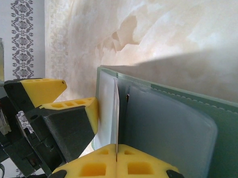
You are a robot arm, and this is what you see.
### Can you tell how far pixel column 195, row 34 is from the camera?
3.4 inches.

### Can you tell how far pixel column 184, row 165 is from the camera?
3.1 inches.

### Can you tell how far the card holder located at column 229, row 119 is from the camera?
2.6 inches.

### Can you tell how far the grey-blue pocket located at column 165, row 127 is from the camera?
3.5 inches.

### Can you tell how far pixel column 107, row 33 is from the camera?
6.7 inches.

